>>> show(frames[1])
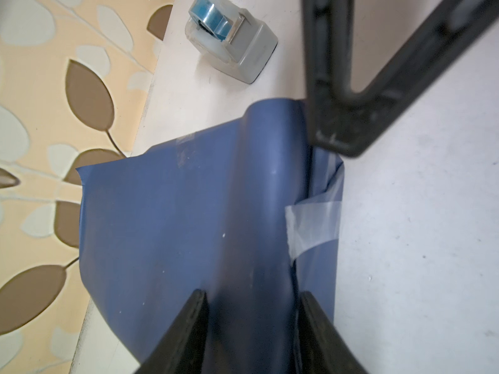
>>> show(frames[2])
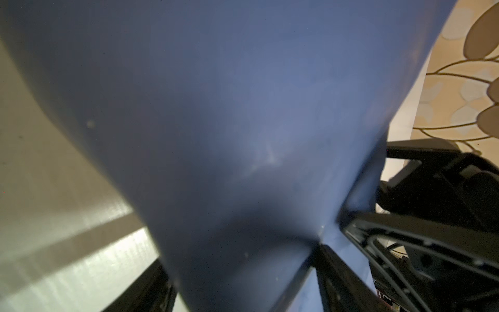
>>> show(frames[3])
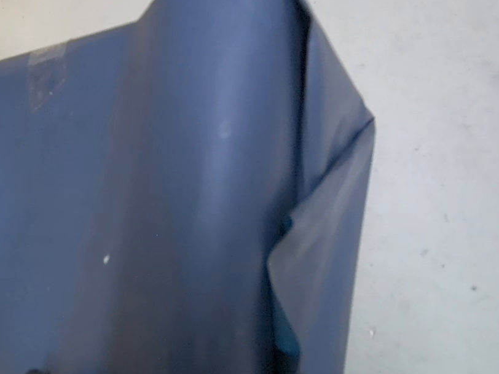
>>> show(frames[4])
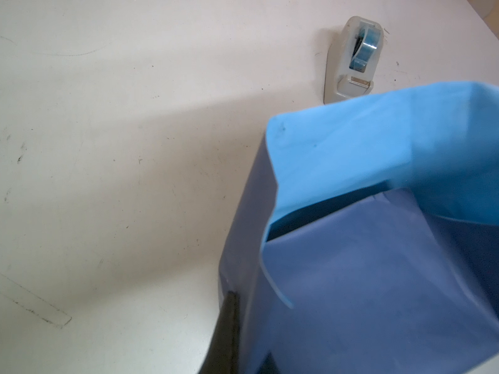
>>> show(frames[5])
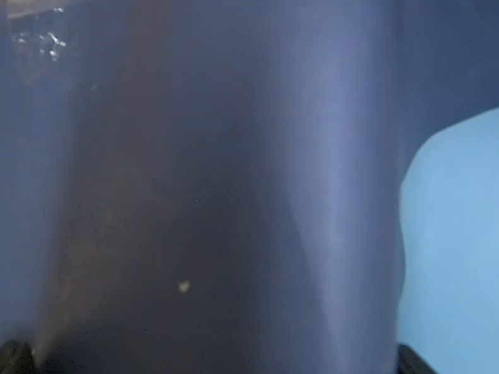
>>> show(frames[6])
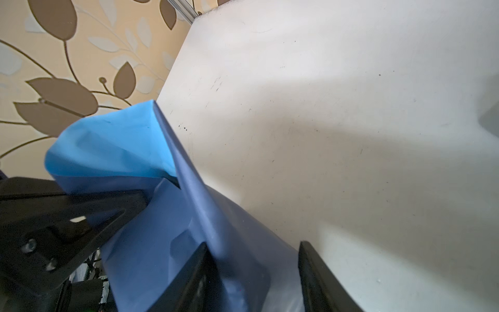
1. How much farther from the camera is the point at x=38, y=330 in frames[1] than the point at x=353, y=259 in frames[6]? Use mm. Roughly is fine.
196 mm
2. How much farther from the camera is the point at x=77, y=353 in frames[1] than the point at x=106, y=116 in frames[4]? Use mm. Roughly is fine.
108 mm
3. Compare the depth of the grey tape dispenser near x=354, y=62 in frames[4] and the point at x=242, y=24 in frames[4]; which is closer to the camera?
The grey tape dispenser near x=354, y=62 in frames[4]
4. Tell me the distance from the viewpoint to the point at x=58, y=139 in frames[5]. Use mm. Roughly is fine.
About 97 mm
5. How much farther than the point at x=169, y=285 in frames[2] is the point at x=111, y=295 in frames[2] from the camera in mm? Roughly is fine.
About 23 mm
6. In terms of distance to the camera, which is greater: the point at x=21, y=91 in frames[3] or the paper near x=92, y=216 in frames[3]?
The point at x=21, y=91 in frames[3]
